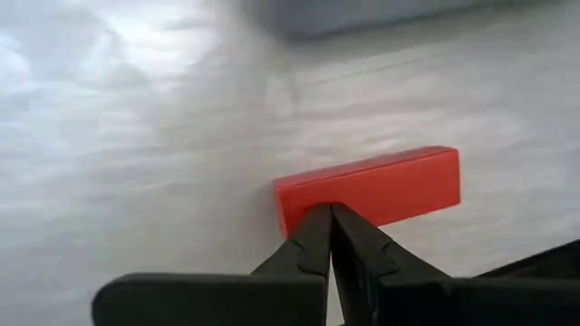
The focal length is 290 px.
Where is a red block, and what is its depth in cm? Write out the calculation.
Location: (372, 188)
Opposite edges: (278, 213), (459, 173)
Size in the image = √((459 − 278)² + (213 − 173)²) = 185 px
Real size ≈ 7.3 cm
Depth = focal length × real size / size in the image = 290 × 7.3 / 185 = 11.4 cm
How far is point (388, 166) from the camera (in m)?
0.108
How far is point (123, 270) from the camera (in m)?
0.111
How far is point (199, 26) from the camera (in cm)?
9.8
